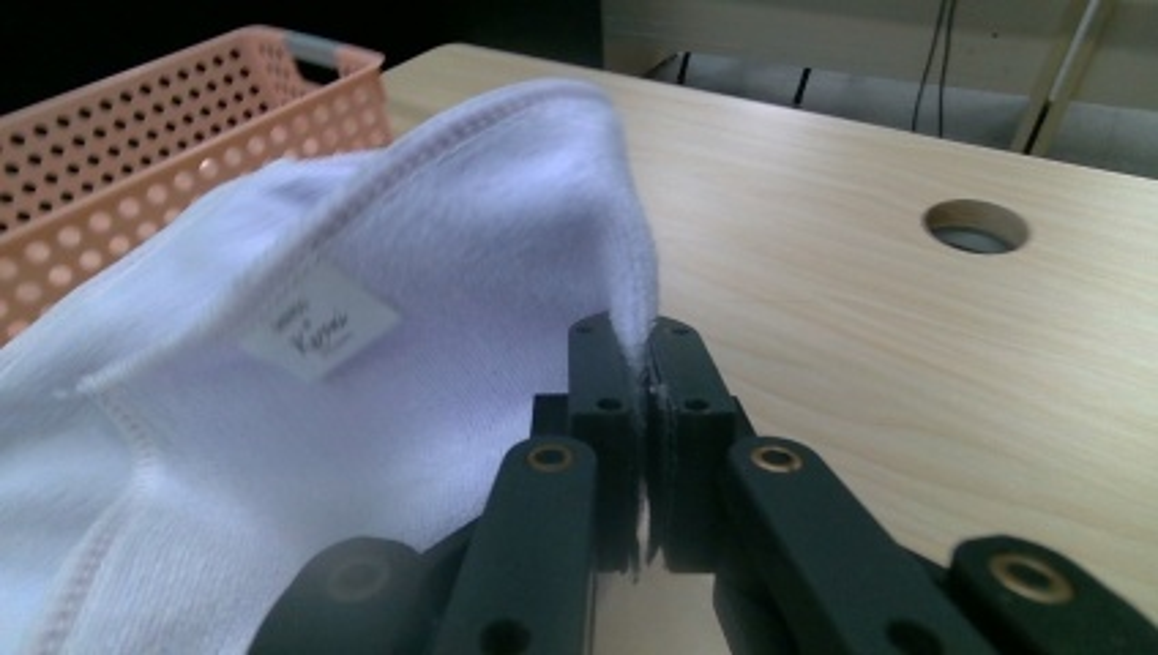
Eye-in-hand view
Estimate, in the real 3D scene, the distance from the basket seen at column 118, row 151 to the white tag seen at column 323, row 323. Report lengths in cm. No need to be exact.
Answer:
Approximately 44 cm.
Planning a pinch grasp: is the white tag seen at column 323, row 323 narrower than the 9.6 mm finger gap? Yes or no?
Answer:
no
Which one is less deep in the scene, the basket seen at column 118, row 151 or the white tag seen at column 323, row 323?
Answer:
The white tag.
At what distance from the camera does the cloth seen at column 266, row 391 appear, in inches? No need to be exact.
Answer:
Maybe 7 in.
